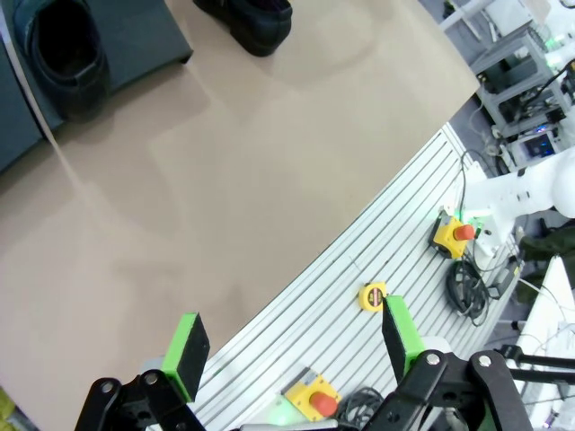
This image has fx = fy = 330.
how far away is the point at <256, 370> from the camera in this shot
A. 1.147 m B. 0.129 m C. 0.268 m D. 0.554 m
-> D
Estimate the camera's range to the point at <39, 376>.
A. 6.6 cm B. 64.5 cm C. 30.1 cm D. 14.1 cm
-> C
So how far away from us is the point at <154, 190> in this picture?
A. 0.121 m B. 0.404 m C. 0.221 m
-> B
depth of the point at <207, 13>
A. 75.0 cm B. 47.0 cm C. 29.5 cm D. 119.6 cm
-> B
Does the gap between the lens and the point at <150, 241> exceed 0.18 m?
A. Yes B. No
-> A
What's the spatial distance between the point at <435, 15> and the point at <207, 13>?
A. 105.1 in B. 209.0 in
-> A
